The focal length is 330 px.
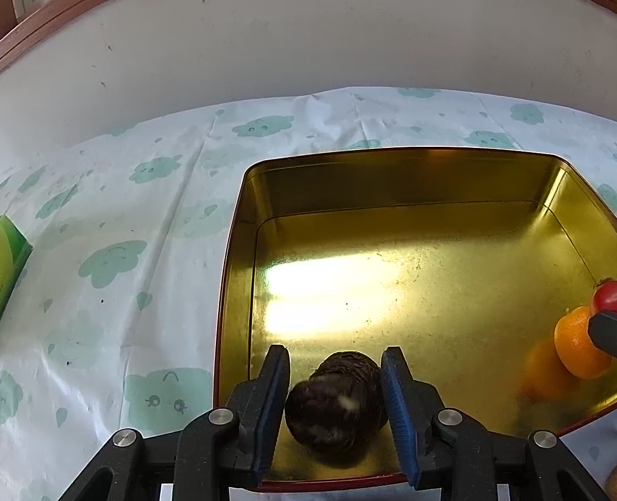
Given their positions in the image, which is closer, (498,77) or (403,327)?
(403,327)

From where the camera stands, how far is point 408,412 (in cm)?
7.1

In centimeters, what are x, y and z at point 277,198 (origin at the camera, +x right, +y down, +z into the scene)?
(-2.1, -3.5, 21.6)

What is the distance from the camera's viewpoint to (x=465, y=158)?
198mm

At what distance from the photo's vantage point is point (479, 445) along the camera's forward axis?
5.6 cm

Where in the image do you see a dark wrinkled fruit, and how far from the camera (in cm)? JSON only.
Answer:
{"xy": [334, 407], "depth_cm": 9.4}

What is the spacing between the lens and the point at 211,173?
289mm

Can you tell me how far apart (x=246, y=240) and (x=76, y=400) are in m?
0.152

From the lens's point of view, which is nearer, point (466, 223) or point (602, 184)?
point (466, 223)

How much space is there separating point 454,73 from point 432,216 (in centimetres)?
40.5

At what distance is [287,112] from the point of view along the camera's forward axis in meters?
0.354

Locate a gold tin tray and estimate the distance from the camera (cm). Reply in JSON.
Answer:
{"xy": [400, 176], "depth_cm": 21.0}

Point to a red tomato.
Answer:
(616,298)

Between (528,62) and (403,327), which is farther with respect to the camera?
(528,62)

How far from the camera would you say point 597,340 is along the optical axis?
0.100 m

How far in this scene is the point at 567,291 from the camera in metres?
0.167

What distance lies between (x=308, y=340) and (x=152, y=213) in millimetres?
181

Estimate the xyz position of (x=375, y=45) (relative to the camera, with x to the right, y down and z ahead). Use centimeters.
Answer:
(10.1, -33.2, 44.2)

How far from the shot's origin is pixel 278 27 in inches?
16.79

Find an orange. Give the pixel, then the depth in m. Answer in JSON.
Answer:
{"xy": [578, 344], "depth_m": 0.119}

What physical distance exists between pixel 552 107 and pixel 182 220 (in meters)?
0.512
